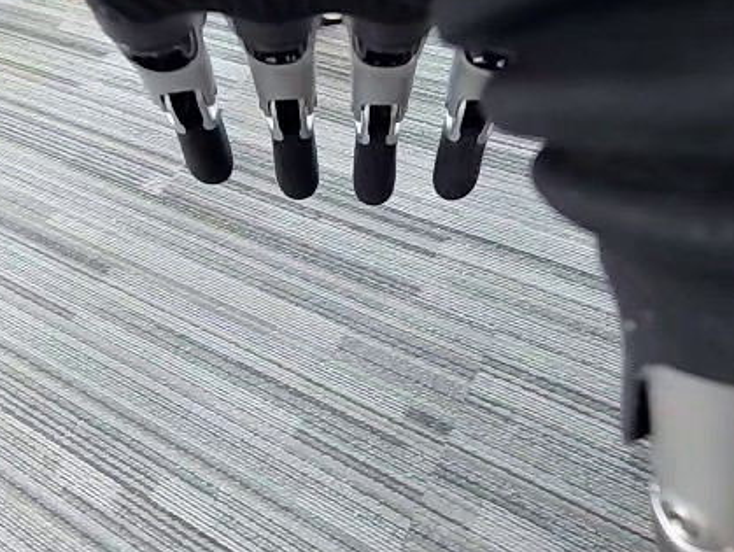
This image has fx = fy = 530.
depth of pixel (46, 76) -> 85.8 cm.
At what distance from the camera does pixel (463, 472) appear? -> 50.1 cm.
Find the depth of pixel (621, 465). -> 48.9 cm.
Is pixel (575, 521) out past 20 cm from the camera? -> Yes.
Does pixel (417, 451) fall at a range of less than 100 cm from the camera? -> Yes.
